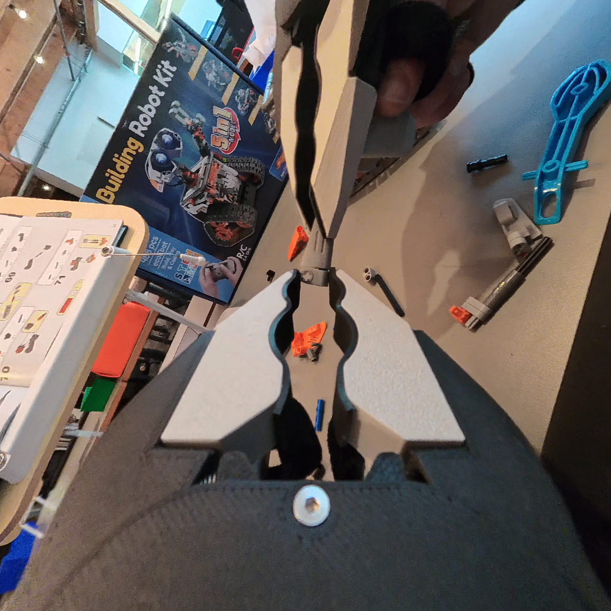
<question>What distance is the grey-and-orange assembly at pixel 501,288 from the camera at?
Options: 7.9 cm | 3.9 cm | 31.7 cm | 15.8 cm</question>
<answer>15.8 cm</answer>
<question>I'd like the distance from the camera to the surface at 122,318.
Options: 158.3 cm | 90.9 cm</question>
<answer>158.3 cm</answer>
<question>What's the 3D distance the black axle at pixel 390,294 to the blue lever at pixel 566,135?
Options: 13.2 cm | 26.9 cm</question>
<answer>13.2 cm</answer>
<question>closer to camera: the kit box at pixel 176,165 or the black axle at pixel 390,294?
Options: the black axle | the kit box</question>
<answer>the black axle</answer>
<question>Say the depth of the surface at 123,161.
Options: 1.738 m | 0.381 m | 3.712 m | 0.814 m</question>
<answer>0.381 m</answer>
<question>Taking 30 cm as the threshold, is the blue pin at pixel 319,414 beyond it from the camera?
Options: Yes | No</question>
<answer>No</answer>
